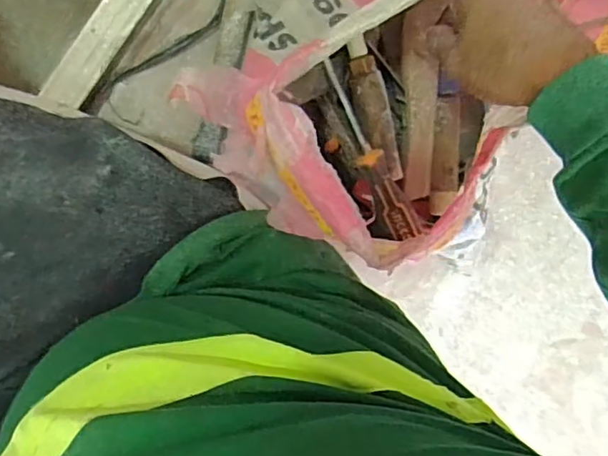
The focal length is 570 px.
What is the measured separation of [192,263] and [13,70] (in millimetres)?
653

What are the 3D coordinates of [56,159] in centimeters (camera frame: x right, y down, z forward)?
(-17.4, -4.9, 38.7)

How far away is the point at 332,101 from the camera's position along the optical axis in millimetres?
528

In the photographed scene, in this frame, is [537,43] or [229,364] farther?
[537,43]

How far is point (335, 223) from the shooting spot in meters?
0.357

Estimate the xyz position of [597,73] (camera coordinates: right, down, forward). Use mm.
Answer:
(181, -96, 369)

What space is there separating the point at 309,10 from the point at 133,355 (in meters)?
0.308

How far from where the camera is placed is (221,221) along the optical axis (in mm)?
419

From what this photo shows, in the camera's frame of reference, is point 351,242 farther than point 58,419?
Yes

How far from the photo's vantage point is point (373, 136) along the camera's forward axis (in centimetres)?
53.2

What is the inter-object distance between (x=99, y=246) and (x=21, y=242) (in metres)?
0.053

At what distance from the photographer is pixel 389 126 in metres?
0.534

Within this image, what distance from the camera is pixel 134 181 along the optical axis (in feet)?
1.343

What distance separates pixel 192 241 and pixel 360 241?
12.3 cm

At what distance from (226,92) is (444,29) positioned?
18.3 cm

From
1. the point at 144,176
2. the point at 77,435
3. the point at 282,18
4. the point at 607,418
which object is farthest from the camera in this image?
the point at 607,418

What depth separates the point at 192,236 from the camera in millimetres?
404

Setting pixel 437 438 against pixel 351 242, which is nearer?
pixel 437 438

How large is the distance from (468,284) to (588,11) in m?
0.290

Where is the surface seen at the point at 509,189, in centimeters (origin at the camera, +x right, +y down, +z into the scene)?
(22.0, -4.2, 63.6)

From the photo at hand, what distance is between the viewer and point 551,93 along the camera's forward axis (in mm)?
371

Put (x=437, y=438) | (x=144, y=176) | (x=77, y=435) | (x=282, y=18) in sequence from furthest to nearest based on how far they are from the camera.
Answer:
1. (x=282, y=18)
2. (x=144, y=176)
3. (x=77, y=435)
4. (x=437, y=438)

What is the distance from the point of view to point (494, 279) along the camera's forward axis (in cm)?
65.1
